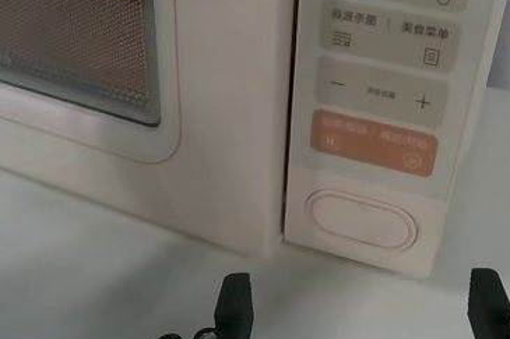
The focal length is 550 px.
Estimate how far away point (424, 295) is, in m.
0.29
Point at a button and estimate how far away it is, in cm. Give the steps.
Pixel: (405, 98)
Edge pixels: (316, 78), (445, 106)
Size in the image = sqrt((445 - 316)^2 + (106 - 78)^2) = 132 px
Physical size: about 5.8 cm
Depth = focal length * physical size / size in the image = 550 * 5.8 / 132 = 24.2 cm
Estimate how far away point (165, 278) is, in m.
0.28
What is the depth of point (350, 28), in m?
0.23
